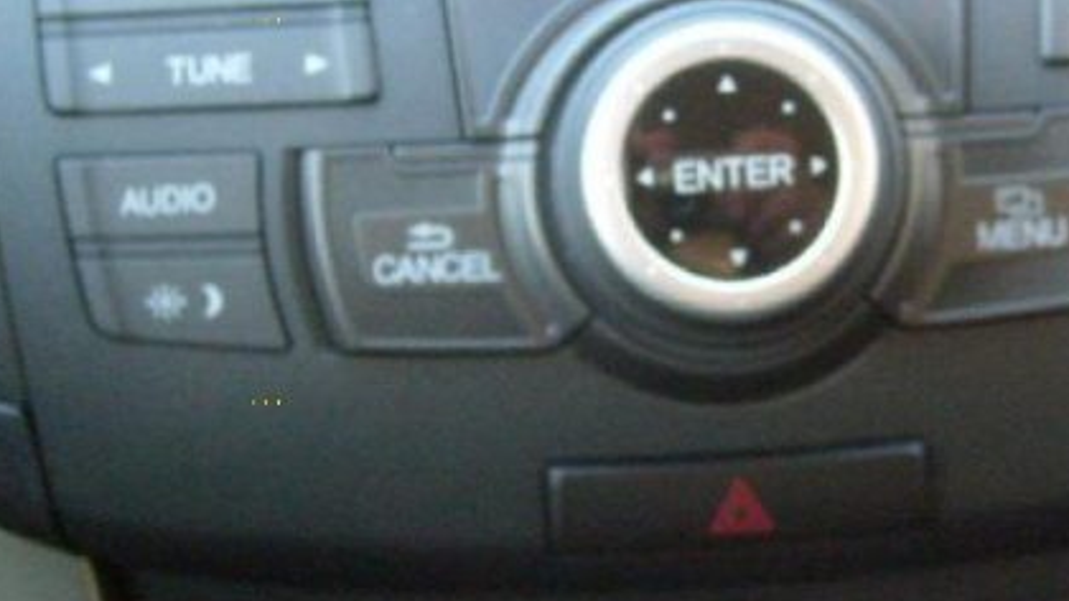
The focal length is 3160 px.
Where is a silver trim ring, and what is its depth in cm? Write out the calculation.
Location: (752, 52)
Endpoints: (642, 291), (815, 42)
Span in the image = √((815 − 642)² + (291 − 42)²) = 303 px
Physical span ≈ 5.3 cm
Distance = focal length × physical span ÷ span in the image = 3160 × 5.3 ÷ 303 = 55.3 cm
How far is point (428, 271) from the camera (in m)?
0.57
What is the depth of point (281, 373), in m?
0.58
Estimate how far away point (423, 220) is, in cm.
56.6
